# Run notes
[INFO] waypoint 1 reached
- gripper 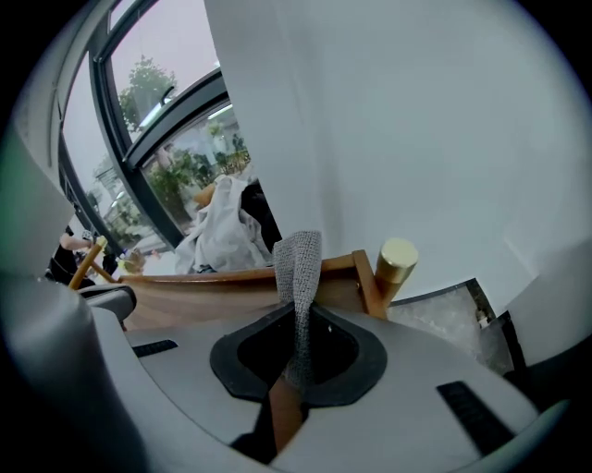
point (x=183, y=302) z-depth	13.9cm
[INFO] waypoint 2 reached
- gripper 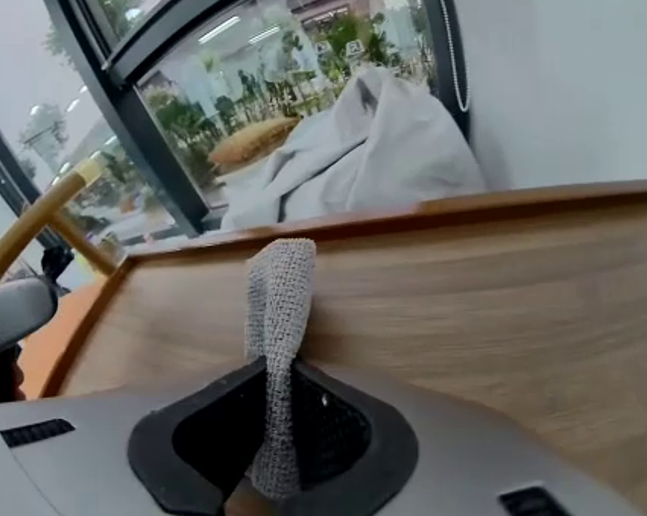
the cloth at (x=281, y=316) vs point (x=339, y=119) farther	Point (x=339, y=119)
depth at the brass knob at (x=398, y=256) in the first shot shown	7.2cm
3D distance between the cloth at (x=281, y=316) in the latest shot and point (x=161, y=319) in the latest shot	12.3cm
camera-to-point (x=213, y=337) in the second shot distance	13.1cm
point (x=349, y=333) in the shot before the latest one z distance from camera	6.1cm
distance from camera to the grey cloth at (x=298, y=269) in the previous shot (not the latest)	10.7cm
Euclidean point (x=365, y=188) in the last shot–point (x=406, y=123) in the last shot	10.6cm
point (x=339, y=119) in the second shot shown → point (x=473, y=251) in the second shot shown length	41.7cm
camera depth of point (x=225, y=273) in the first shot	14.2cm
